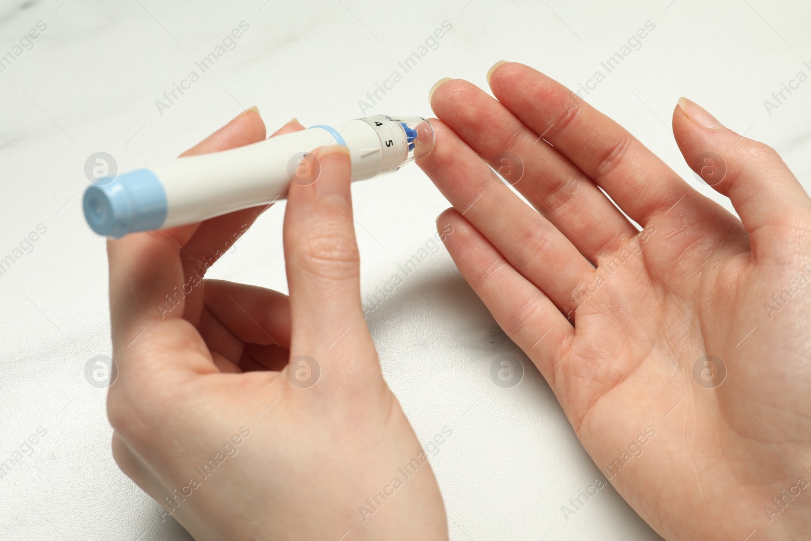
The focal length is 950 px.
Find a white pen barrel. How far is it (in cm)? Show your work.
Pixel: (247, 174)
Endpoints: (84, 212), (432, 130)
Apparent size = √((432 − 84)² + (212 − 130)²) = 358 px
Physical size ≈ 10.0 cm
Depth = focal length × physical size / apparent size = 950 × 10.0 / 358 = 26.5 cm
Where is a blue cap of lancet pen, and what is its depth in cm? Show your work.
Pixel: (125, 204)
Endpoints: (84, 212), (166, 195)
Apparent size = √((166 − 84)² + (212 − 195)²) = 84 px
Physical size ≈ 2.1 cm
Depth = focal length × physical size / apparent size = 950 × 2.1 / 84 = 23.8 cm
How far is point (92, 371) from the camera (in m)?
0.355
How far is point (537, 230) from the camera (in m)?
0.361
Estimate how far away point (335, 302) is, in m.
0.267
